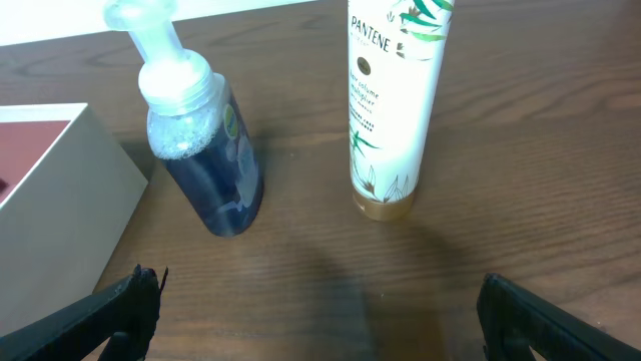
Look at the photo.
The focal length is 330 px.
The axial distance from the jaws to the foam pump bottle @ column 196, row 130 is 111 mm.
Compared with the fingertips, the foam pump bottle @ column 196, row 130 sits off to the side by 71 mm left.
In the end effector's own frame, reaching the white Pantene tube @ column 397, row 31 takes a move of 34 mm right, 71 mm up and 81 mm forward.
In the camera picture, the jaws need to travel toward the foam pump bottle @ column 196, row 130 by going up.
